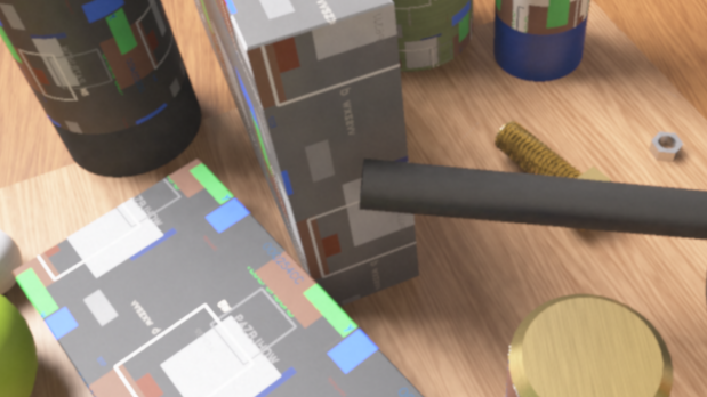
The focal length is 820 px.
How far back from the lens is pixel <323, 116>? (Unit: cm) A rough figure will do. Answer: ~33 cm
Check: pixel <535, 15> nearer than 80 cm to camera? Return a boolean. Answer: true
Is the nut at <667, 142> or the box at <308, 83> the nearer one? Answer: the box
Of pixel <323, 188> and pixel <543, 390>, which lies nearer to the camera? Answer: pixel <543, 390>
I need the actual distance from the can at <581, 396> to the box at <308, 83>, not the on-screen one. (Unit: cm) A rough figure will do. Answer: ~15 cm
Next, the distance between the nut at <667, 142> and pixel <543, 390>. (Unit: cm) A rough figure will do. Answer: ~28 cm
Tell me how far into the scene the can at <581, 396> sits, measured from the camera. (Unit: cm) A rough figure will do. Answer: ~25 cm
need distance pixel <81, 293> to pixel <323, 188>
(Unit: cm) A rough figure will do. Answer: ~14 cm
